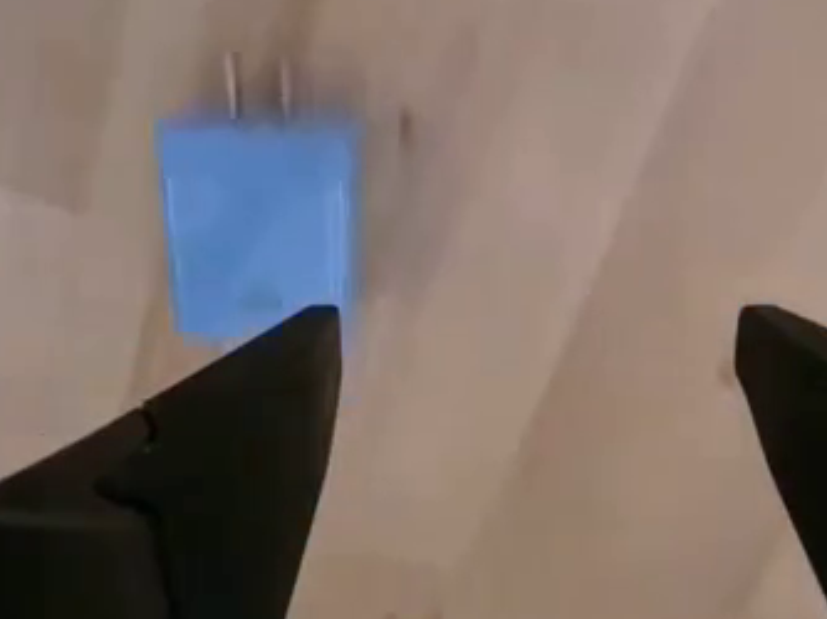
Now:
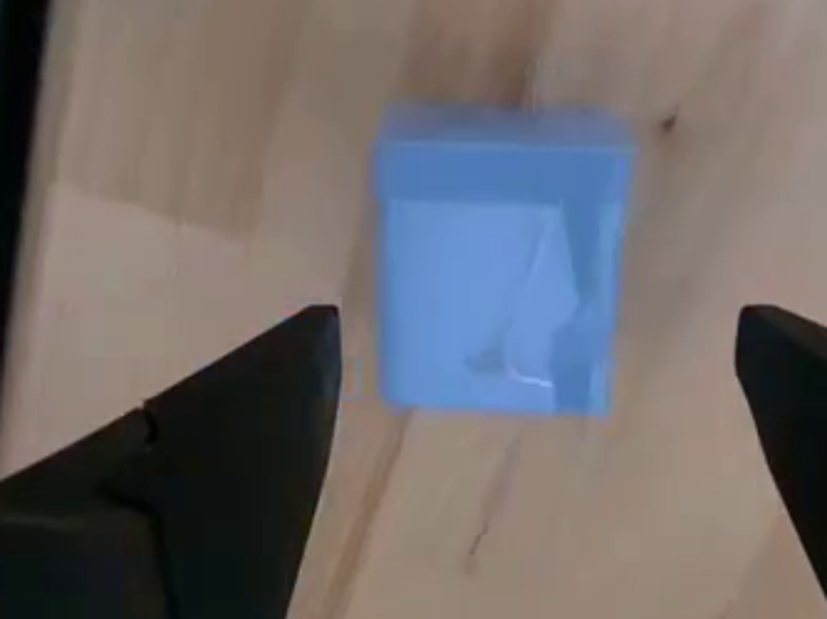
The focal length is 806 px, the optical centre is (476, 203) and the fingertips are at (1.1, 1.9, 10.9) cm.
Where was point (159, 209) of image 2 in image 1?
[8, 186]
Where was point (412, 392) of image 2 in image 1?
[190, 328]
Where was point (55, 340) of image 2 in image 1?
out of view
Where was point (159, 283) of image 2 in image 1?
[10, 252]
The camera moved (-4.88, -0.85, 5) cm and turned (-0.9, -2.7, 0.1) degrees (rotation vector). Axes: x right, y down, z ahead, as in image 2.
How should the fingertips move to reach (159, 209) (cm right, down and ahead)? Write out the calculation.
Match in image 1: (8, 186)
Lens distortion: small
With the camera's turn undone = (8, 186) rotated by (0.9, 2.7, -0.1) degrees = (57, 175)
Shift in x = 57 - 159 = -102 px
Pixels from centre = 57 - 476 = -419 px
Depth = (focal length * move right - pixels from centre * move ahead) / shift = (806 * (-4.88) - (-419) * 5) / (-102) = (-3933.28 - (-2095)) / (-102) = -1838.28 / (-102) = 18.0 cm
Right of the camera = (x - centre x) * depth / focal length = (159 - 476) * 18.0 / 806 = -7.1 cm
Down from the camera = (y - centre y) * depth / focal length = (209 - 203) * 18.0 / 806 = 0.1 cm
From the fingertips = (right, down, depth) - fingertips = (-7.1, 0.1, 18.0) - (1.1, 1.9, 10.9) = (-8.2, -1.8, 7.1) cm
Is that point where the fingertips would close? no
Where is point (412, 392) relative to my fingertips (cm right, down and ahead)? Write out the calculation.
Match in image 1: (190, 328)
Lens distortion: small
With the camera's turn undone = (190, 328) rotated by (0.9, 2.7, -0.1) degrees = (233, 314)
Shift in x = 233 - 412 = -179 px
Pixels from centre = 233 - 476 = -243 px
Depth = (focal length * move right - pixels from centre * move ahead) / shift = (806 * (-4.88) - (-243) * 5) / (-179) = (-3933.28 - (-1215)) / (-179) = -2718.28 / (-179) = 15.2 cm
Right of the camera = (x - centre x) * depth / focal length = (412 - 476) * 15.2 / 806 = -1.2 cm
Down from the camera = (y - centre y) * depth / focal length = (392 - 203) * 15.2 / 806 = 3.6 cm
From the fingertips = (right, down, depth) - fingertips = (-1.2, 3.6, 15.2) - (1.1, 1.9, 10.9) = (-2.3, 1.7, 4.3) cm
Is that point where the fingertips would close? no
